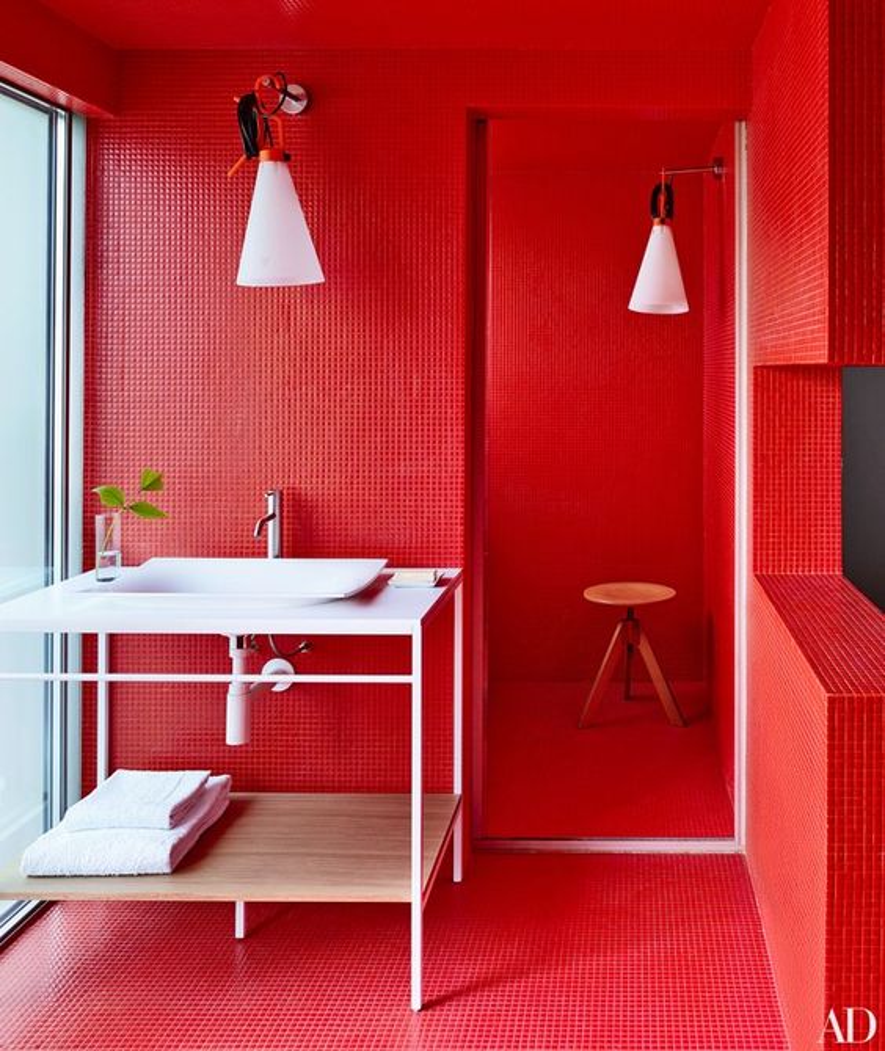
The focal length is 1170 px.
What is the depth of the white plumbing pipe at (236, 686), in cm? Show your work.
Edges: (238, 637), (236, 746)
Real size ≈ 29.8 cm
Size in pixels = √((238 − 236)² + (746 − 637)²) = 109 px
Distance = focal length × real size ÷ size in pixels = 1170 × 29.8 ÷ 109 = 319.9 cm
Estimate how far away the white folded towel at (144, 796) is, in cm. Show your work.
Edges: (61, 827), (209, 773)
Real size ≈ 41.3 cm
Size in pixels = √((209 − 61)² + (827 − 773)²) = 158 px
Distance = focal length × real size ÷ size in pixels = 1170 × 41.3 ÷ 158 = 305.8 cm
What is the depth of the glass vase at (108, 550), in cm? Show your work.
Edges: (108, 510), (108, 581)
Real size ≈ 19.1 cm
Size in pixels = 581 − 510 = 71 px
Distance = focal length × real size ÷ size in pixels = 1170 × 19.1 ÷ 71 = 314.7 cm
